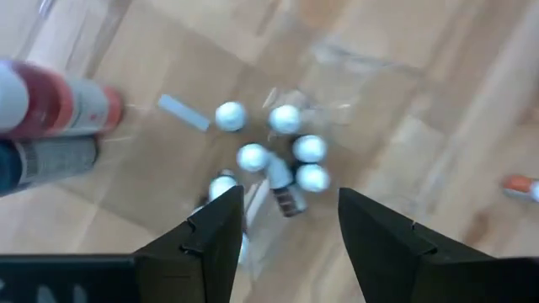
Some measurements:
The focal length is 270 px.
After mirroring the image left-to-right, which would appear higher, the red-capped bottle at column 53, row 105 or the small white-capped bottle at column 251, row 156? the red-capped bottle
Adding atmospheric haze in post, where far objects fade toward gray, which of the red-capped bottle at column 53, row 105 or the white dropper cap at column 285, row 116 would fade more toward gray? the white dropper cap
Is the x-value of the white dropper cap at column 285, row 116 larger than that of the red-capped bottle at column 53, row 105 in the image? yes
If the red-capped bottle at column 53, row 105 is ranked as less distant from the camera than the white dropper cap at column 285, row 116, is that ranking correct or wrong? correct
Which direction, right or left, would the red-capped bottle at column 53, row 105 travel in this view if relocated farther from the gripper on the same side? left
